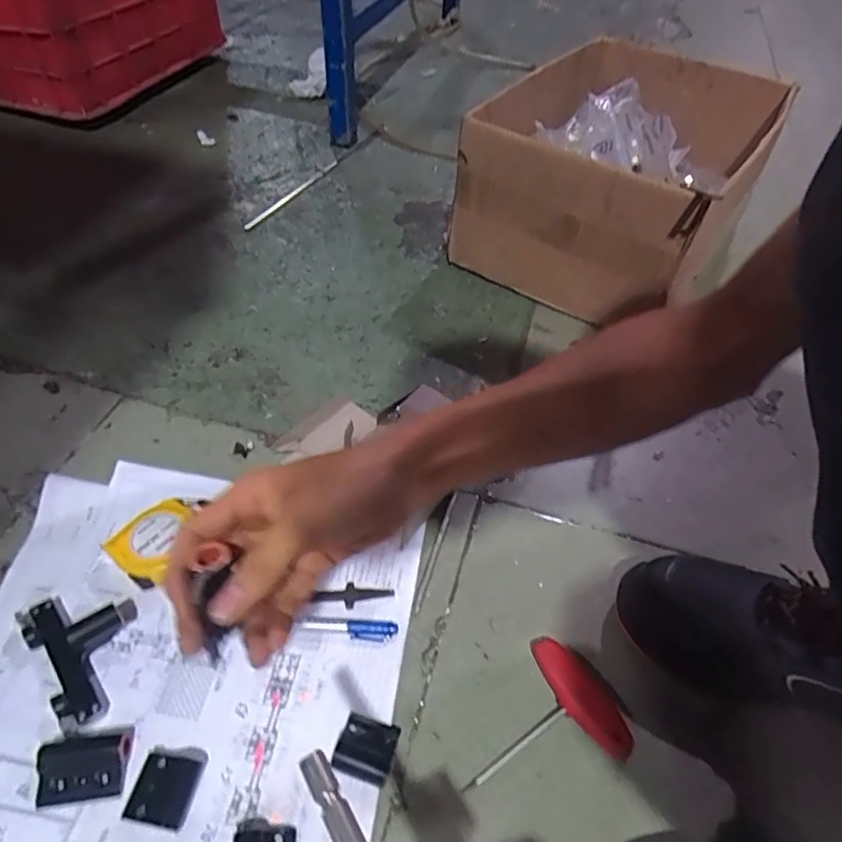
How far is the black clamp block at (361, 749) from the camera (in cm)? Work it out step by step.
Edges: (375, 719), (356, 778)
True span ≈ 4.4 cm
Span in pixels = √((375 - 356)² + (778 - 719)²) = 62 px
Focal length ≈ 570 px
Distance from the camera = focal length · true span / span in pixels = 570 · 4.4 / 62 = 40.5 cm
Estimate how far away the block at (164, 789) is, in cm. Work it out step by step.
Edges: (188, 747), (158, 828)
True span ≈ 5.8 cm
Span in pixels = √((188 - 158)² + (828 - 747)²) = 86 px
Distance from the camera = focal length · true span / span in pixels = 570 · 5.8 / 86 = 38.4 cm
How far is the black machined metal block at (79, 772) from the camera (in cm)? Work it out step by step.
Edges: (36, 769), (130, 757)
True span ≈ 6.4 cm
Span in pixels = √((130 - 36)² + (769 - 757)²) = 95 px
Distance from the camera = focal length · true span / span in pixels = 570 · 6.4 / 95 = 38.4 cm
